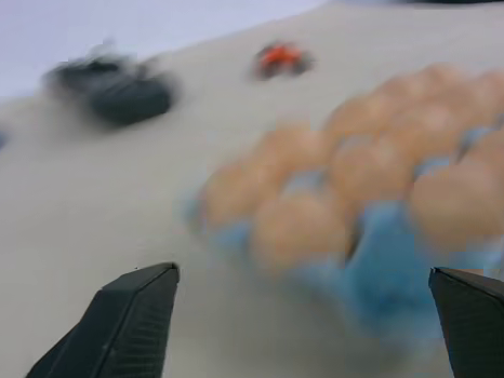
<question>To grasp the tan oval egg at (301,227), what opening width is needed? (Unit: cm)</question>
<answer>Approximately 3.9 cm.</answer>
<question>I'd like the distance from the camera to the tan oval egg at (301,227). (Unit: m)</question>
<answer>It's roughly 0.168 m from the lens.</answer>
